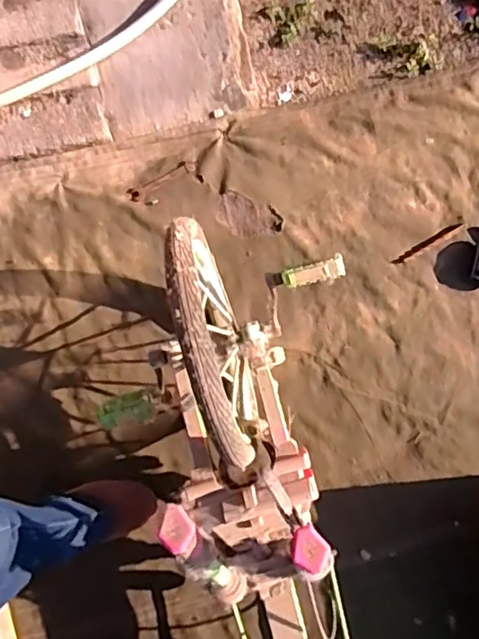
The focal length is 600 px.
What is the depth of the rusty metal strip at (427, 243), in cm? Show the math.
Edges: (391, 264), (464, 223)
Real size ~ 15.3 cm
Size in pixels = sqrt((464 - 391)**2 + (264 - 223)**2) = 84 px
Depth = focal length * real size / size in pixels = 600 * 15.3 / 84 = 109.3 cm
